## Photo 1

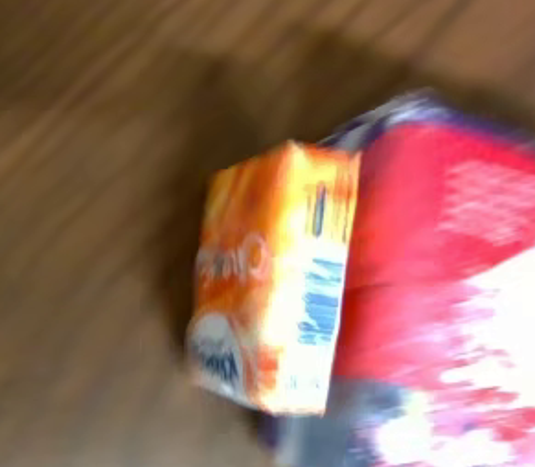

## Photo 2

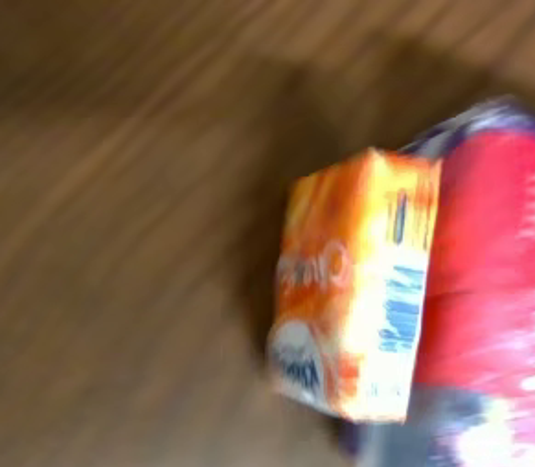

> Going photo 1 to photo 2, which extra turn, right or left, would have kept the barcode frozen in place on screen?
right
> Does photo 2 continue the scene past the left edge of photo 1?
yes
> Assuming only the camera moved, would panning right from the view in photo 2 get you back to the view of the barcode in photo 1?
yes
